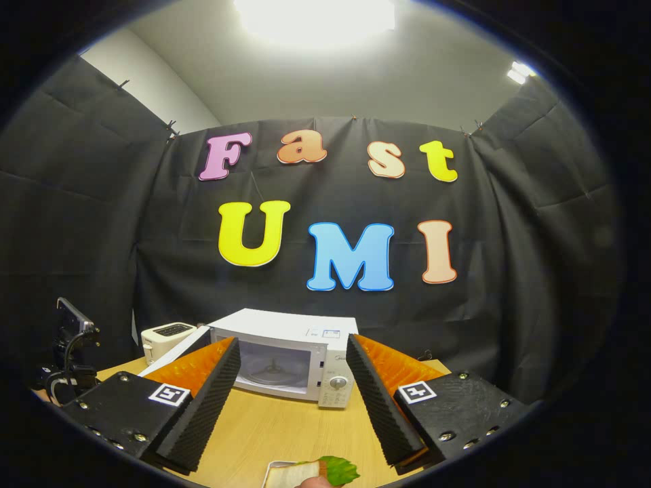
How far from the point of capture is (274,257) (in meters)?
0.834

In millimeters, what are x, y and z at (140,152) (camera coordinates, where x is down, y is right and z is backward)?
(-607, -1001, -770)

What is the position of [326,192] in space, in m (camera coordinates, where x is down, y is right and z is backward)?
(-0.244, 0.008, -0.889)

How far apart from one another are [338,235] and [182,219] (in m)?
0.737

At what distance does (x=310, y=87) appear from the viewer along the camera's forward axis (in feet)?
5.625

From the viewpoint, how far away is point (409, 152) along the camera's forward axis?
923 mm

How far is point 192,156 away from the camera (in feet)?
3.111

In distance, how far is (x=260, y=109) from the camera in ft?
6.616

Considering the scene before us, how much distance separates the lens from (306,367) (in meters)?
0.515

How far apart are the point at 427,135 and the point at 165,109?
7.356 feet

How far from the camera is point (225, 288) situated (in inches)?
31.99

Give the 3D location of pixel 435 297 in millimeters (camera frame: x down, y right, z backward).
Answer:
(244, 462, -790)

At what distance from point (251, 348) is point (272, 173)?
2.641ft

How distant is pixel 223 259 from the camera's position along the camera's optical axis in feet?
2.726

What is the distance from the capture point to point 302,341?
0.457 meters

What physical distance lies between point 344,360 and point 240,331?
10.58 inches

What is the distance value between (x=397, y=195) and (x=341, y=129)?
474 millimetres

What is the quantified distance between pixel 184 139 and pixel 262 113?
59.55 inches
